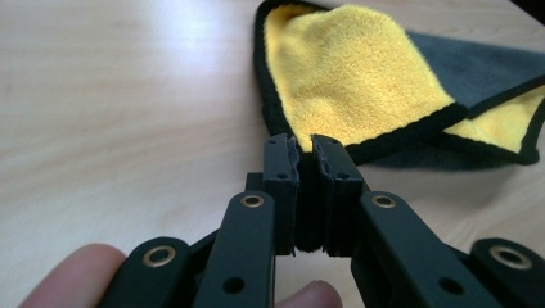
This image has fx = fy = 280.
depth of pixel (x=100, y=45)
17.8 cm.
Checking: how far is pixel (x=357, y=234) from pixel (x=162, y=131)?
12.0 cm.
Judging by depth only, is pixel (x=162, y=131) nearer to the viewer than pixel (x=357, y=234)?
No.
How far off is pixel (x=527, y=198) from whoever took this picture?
20.8 cm.
